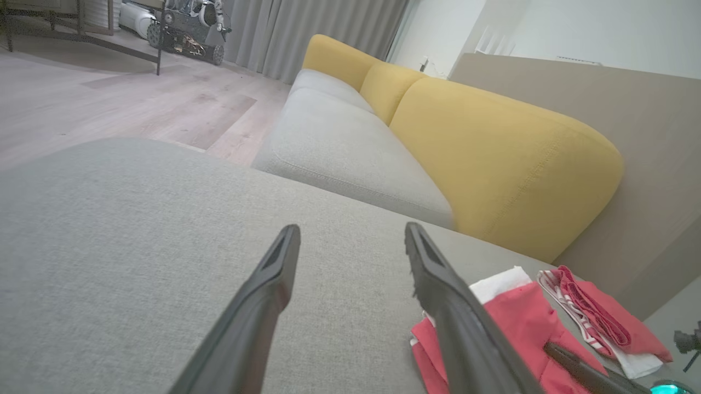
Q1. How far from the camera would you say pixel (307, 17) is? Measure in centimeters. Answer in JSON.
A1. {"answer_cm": 310.1}

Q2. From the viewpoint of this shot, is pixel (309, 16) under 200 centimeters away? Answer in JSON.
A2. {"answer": false}

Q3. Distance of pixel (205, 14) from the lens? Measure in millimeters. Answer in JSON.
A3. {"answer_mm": 2605}

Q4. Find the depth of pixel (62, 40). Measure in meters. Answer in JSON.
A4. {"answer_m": 1.670}

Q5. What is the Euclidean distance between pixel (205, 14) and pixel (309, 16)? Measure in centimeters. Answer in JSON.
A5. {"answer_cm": 113.6}

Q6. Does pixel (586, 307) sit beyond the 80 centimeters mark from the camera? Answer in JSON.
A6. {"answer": false}

